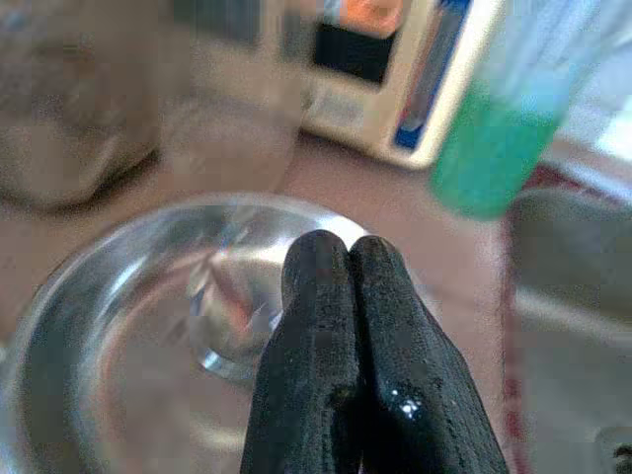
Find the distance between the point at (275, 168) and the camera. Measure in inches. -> about 10.3 in
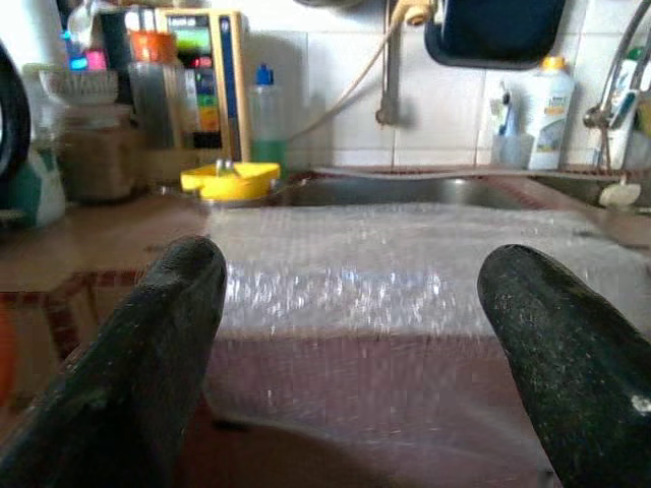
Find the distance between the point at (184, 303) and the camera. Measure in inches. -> about 2.9 in
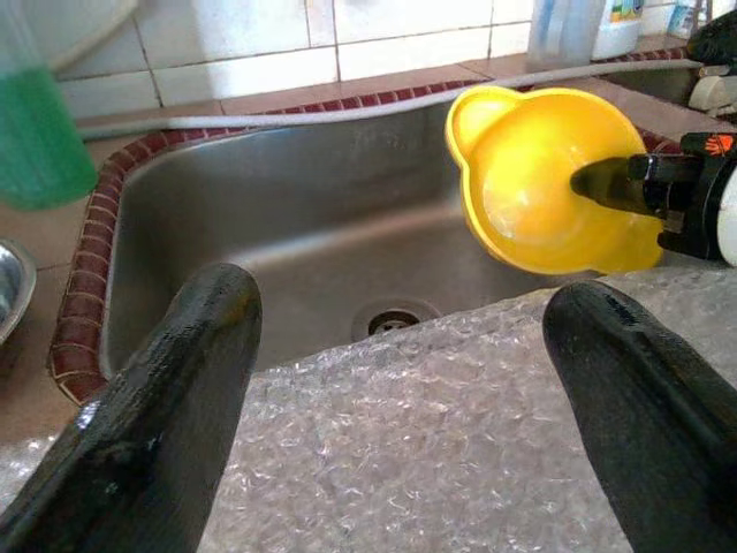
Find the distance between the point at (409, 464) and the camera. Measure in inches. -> about 5.4 in
